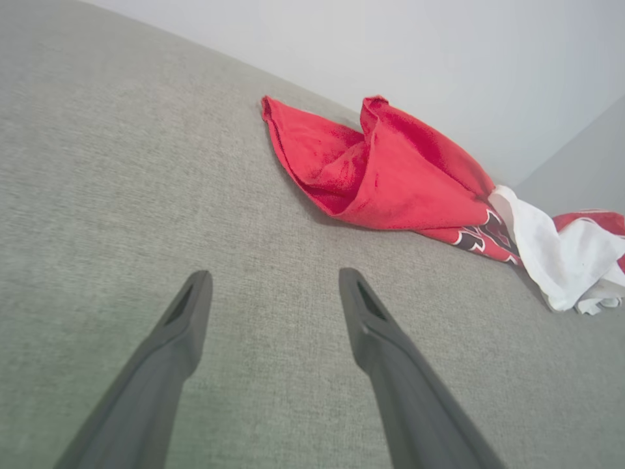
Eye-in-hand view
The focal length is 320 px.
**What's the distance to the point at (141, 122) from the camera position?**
9.1 inches

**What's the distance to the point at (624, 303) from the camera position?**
16.1 inches

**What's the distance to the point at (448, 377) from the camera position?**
8.4 inches

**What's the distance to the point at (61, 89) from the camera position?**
8.7 inches

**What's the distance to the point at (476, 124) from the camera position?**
27.6 inches

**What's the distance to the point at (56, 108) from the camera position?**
8.1 inches

